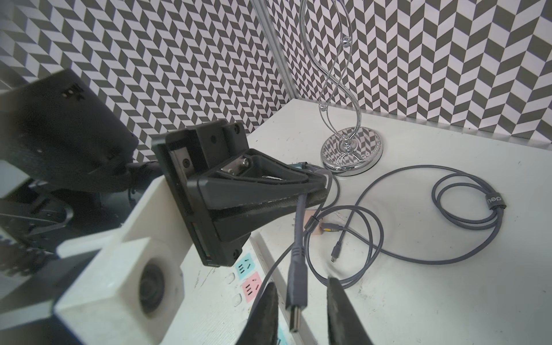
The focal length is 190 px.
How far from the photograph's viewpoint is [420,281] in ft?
0.887

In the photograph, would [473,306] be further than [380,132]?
No

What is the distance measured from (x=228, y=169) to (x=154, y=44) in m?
0.640

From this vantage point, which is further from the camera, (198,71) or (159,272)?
(198,71)

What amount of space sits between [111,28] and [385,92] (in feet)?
2.323

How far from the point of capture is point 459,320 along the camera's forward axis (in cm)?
23.3

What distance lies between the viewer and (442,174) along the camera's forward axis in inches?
14.18

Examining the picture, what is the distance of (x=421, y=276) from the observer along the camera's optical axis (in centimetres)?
27.4

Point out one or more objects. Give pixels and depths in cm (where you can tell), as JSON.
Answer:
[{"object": "grey cable", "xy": [300, 221]}, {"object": "shiny silver stand", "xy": [352, 152], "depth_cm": 44.5}, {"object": "flat metal plug", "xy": [296, 299], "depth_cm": 7.8}]

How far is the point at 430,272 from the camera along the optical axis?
27.3cm

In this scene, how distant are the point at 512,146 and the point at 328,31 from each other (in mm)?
437

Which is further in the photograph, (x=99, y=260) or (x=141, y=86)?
(x=141, y=86)

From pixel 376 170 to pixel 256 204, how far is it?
35.6 centimetres

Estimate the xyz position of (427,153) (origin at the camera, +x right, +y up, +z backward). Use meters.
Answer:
(0.293, 0.049, -0.402)

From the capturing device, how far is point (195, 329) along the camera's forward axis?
33.4 centimetres

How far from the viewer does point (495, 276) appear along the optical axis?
24.6 cm

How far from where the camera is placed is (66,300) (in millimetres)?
66

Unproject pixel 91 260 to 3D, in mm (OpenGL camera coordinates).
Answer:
(-78, -31, -78)
